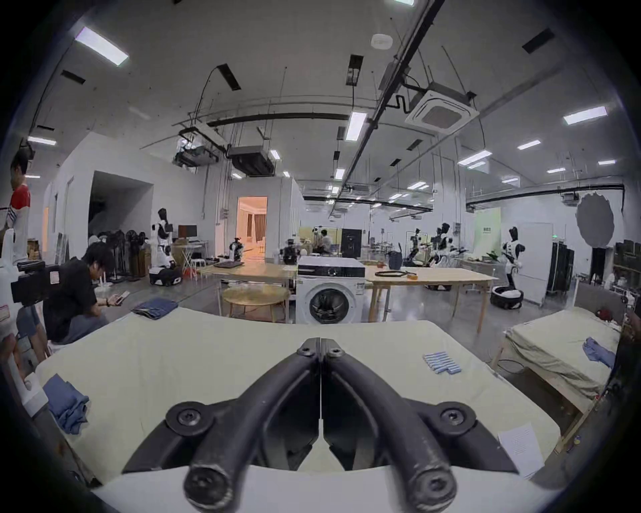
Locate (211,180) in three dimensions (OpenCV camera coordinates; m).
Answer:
(-3.725, -2.600, 5.456)

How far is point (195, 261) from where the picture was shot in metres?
3.705

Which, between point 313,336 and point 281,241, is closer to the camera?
point 313,336

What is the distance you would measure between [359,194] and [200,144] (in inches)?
273.11

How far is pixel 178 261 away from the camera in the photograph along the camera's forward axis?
3.875 metres

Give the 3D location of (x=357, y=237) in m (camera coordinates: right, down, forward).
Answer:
(1.578, -0.805, 7.978)

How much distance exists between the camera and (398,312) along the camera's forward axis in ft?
9.241

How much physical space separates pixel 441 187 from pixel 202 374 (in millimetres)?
7569

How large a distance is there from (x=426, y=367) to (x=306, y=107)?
6431 mm

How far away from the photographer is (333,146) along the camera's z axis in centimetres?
767.9

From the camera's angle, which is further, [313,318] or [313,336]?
[313,318]

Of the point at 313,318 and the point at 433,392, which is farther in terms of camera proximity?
the point at 313,318

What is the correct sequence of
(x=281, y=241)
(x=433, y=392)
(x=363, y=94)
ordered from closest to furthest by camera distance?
1. (x=433, y=392)
2. (x=363, y=94)
3. (x=281, y=241)

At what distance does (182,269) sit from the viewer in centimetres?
387.3

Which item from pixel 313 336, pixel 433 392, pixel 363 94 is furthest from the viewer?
pixel 363 94

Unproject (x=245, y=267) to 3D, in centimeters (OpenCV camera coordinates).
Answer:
(-79.7, 10.8, 191.1)

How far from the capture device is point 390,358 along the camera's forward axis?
747 mm

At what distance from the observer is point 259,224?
6.591 m

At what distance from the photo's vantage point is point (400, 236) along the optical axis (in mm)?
7870

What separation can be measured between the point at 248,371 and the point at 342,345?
0.463 metres

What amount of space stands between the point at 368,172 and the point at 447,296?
748.9cm

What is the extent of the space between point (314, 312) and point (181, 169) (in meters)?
5.936

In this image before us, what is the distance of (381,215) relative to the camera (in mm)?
8003
